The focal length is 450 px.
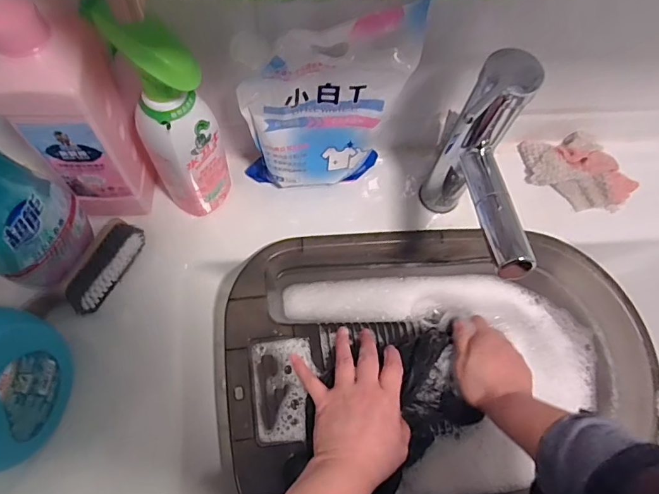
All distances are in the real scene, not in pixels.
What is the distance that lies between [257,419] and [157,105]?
1.032 ft

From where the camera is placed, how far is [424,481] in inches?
20.04

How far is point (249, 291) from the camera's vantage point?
489mm

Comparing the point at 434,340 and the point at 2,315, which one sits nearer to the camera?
the point at 2,315

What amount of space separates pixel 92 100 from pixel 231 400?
0.304 meters

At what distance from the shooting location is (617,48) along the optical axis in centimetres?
61.9

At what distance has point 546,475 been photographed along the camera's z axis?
380 millimetres

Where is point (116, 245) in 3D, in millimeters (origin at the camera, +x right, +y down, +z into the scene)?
(-226, -1, 461)

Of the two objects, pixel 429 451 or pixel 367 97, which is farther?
pixel 429 451

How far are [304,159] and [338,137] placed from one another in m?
0.043

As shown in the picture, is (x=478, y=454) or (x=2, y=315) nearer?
(x=2, y=315)

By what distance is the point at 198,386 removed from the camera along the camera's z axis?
0.473 m

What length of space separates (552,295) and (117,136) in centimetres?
53.7

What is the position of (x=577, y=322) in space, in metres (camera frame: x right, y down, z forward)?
(0.307, 0.097, 0.580)

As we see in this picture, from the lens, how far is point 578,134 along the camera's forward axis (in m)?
0.579

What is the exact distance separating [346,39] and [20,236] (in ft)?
1.064

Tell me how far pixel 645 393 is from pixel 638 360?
0.037m

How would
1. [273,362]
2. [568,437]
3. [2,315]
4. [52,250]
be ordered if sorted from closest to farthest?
[2,315] → [568,437] → [52,250] → [273,362]

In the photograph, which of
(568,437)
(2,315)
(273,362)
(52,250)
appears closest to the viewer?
(2,315)

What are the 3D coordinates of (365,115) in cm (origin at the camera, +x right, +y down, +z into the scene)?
(3.4, -12.9, 45.9)

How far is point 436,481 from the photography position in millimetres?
510

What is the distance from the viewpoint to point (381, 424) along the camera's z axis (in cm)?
41.8

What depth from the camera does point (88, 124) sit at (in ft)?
1.206
